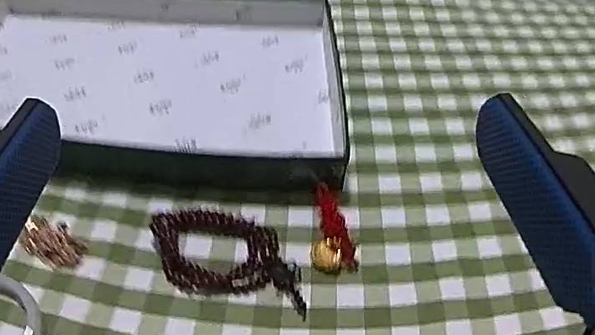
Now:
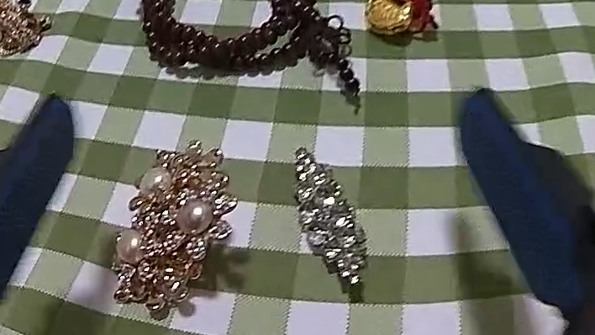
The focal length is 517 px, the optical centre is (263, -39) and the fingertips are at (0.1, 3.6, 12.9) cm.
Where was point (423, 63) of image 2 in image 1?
[347, 288]
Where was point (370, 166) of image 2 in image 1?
out of view
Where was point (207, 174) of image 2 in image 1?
out of view
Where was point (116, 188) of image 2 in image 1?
out of view
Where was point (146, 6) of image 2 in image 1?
[161, 244]
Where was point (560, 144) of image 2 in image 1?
out of view
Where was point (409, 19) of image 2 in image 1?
[339, 260]
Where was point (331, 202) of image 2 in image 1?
out of view
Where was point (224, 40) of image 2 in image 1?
[218, 274]
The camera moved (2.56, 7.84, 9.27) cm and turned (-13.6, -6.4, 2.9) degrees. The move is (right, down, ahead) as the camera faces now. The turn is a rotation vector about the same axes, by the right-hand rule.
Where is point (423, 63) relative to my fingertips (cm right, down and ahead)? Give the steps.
Same point in image 1: (347, 288)
Lens distortion: too large to triangulate
Depth: about 17.1 cm
Right of the camera: about 5.6 cm
Down from the camera: about 3.6 cm
Offset = (right, down, depth) - fingertips = (5.6, 3.6, 17.1) - (0.1, 3.6, 12.9) = (5.5, 0.0, 4.2) cm
Would the fingertips close on that exact spot? no
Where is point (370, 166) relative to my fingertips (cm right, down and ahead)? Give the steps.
Same point in image 1: out of view, so can't triangulate
Depth: about 14.1 cm
Right of the camera: about 3.1 cm
Down from the camera: about 6.0 cm
Offset = (right, down, depth) - fingertips = (3.1, 6.0, 14.1) - (0.1, 3.6, 12.9) = (3.0, 2.4, 1.2) cm
Would the fingertips close on that exact spot? no
